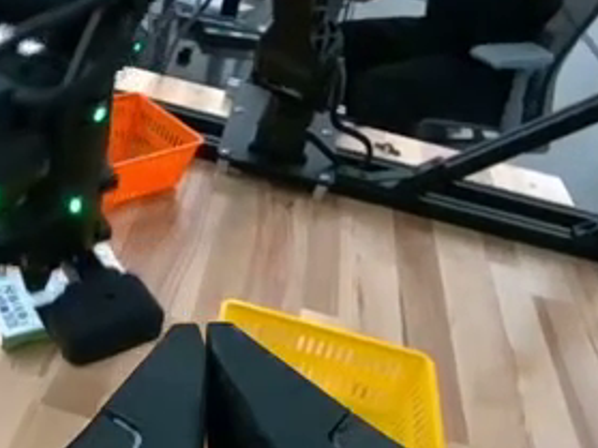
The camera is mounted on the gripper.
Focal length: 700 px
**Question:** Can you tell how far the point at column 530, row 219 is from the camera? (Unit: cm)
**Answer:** 85.6cm

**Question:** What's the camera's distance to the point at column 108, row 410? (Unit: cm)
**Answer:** 7.2cm

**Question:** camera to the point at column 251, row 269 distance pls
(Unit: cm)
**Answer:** 65.2cm

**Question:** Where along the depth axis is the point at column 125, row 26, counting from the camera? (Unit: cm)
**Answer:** 32.0cm

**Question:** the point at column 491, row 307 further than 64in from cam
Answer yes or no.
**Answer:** no

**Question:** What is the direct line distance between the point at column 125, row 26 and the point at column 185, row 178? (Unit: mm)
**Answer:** 432mm

